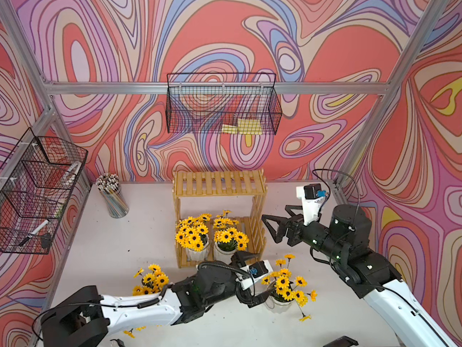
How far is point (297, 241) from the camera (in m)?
0.630
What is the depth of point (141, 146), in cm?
113.0
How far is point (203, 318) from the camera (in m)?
0.841
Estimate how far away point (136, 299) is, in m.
0.511
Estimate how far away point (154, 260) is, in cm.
96.9
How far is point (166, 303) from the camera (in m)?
0.547
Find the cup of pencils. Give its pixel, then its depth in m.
(112, 185), 0.964 m
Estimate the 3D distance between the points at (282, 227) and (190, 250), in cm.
39.1
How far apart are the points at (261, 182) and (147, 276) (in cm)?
45.6
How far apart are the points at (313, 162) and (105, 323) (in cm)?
109.1
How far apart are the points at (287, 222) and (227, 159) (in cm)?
64.1
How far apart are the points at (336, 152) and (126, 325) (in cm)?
110.2
